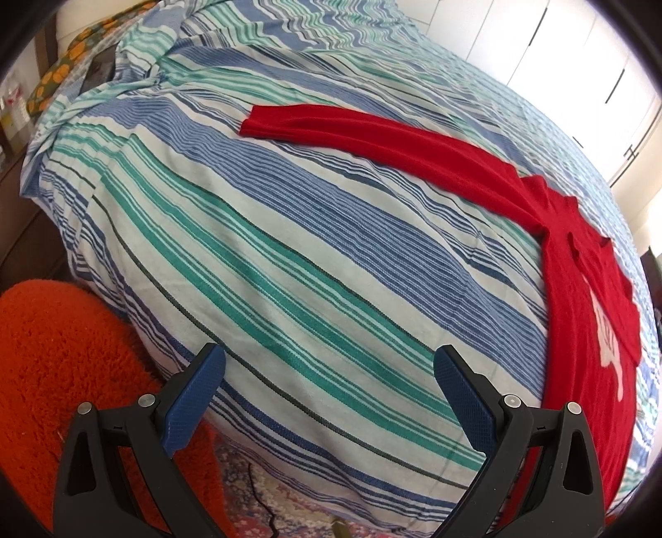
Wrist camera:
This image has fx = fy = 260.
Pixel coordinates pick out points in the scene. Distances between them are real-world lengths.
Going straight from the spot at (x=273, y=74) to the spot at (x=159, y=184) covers 26.1 centimetres.
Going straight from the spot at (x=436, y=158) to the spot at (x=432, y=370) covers 20.0 centimetres.
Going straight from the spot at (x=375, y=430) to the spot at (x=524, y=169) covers 44.3 centimetres.
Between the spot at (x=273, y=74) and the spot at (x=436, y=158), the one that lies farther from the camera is the spot at (x=273, y=74).
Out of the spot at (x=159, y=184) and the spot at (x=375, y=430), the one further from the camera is the spot at (x=159, y=184).
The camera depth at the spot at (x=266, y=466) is 9.9 centimetres.
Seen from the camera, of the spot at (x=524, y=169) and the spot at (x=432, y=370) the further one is the spot at (x=524, y=169).
